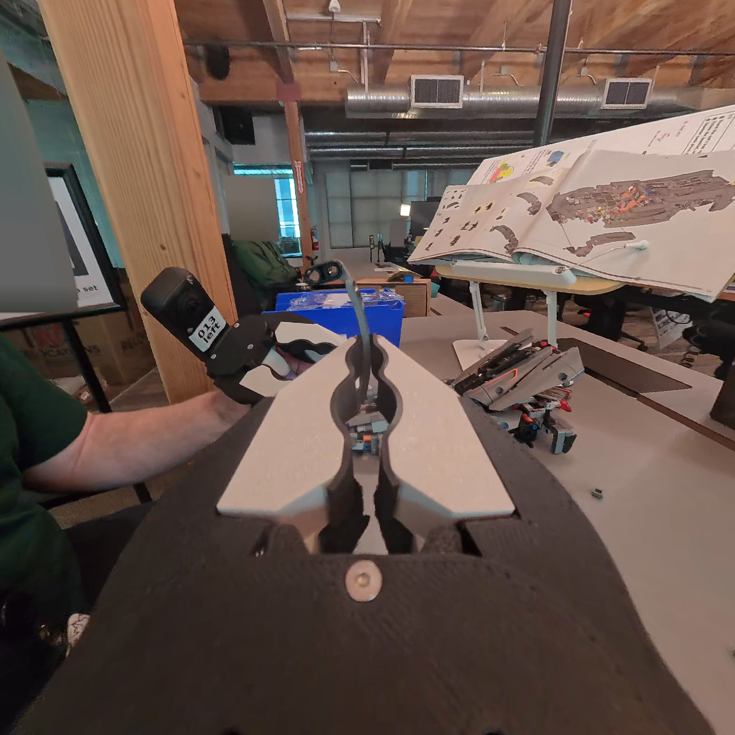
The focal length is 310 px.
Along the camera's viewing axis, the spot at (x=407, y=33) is 384.8 cm out.
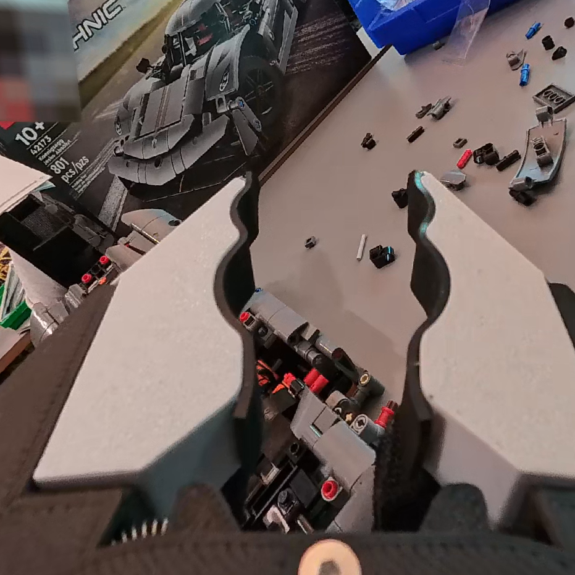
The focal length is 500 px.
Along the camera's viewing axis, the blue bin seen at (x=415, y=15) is 47.1 cm out.
